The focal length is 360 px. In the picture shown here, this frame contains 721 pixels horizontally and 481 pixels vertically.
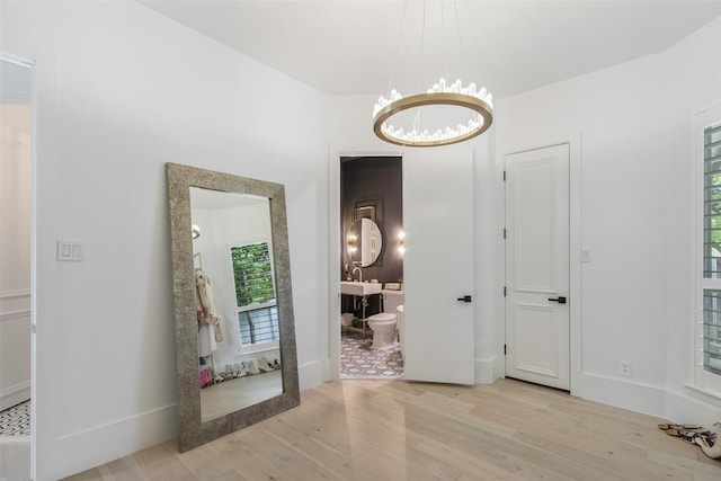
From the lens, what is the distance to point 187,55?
9.00ft

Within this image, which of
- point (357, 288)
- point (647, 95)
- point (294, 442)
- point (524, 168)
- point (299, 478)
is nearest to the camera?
point (299, 478)

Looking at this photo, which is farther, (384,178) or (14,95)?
(384,178)

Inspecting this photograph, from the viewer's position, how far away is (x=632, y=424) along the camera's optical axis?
2.88 meters

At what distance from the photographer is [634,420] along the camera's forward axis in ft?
9.62

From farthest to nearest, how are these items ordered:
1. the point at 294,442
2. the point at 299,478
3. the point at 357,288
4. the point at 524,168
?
the point at 357,288 → the point at 524,168 → the point at 294,442 → the point at 299,478

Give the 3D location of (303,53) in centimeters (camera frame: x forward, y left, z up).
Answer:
(308, 49, 160)

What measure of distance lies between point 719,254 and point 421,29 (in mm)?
2758

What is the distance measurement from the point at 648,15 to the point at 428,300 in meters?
2.85

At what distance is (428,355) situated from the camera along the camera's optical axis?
3.71 metres

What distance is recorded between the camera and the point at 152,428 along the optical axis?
2506 millimetres

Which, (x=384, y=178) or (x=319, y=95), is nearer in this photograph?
(x=319, y=95)

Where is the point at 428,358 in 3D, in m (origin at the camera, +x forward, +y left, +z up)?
(3.71, -0.70, -1.22)

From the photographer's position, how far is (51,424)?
2.08m

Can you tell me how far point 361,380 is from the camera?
3814 millimetres

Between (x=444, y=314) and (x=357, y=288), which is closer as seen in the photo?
(x=444, y=314)

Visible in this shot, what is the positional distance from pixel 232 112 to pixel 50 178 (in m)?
1.38

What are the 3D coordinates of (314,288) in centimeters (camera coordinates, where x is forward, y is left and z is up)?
(371, 47, -50)

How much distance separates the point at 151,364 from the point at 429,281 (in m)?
2.54

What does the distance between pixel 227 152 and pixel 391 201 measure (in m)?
3.41

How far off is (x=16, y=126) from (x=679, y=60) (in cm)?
586

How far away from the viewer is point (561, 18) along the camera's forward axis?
8.50 feet

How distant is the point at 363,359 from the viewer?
4578 mm
